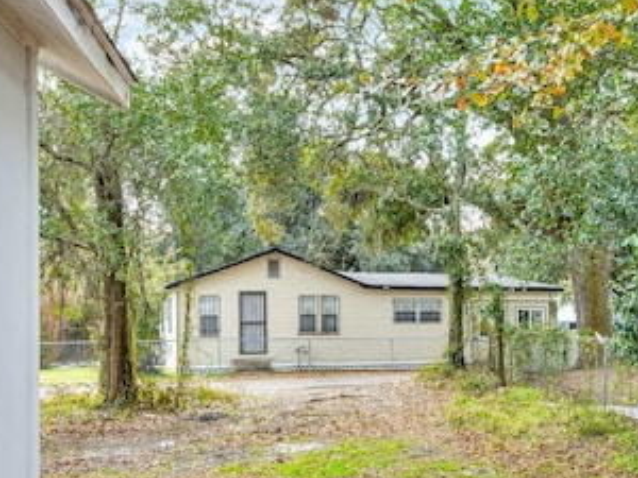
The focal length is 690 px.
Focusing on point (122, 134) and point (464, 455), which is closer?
point (464, 455)

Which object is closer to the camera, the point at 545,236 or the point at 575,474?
the point at 575,474

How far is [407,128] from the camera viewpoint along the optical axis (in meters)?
12.7

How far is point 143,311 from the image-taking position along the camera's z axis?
47.5 feet

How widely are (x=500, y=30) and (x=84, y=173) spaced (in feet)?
21.2

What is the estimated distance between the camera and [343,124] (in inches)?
517

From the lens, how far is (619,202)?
621cm

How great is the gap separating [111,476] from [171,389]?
5.15 metres

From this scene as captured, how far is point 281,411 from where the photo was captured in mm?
12033

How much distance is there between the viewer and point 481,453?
25.8 ft

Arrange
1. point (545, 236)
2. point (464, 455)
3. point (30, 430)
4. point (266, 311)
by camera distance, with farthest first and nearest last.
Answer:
1. point (266, 311)
2. point (545, 236)
3. point (464, 455)
4. point (30, 430)

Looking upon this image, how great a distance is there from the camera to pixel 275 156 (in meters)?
12.9

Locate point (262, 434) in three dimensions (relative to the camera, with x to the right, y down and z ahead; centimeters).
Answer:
(-77, 279, 980)

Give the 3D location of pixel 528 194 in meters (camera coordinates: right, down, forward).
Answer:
(2.46, -0.53, 7.82)

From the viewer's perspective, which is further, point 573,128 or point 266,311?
point 266,311

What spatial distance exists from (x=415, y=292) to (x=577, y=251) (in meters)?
10.4

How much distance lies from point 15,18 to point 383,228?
44.4ft

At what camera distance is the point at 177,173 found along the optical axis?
10544mm

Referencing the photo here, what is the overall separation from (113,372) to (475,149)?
25.7ft

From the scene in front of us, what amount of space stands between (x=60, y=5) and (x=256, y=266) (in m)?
17.7

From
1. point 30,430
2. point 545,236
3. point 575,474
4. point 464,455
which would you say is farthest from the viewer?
point 545,236

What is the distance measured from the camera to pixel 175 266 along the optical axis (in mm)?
13291

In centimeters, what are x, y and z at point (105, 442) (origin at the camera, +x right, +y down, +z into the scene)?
(-276, 273, 951)
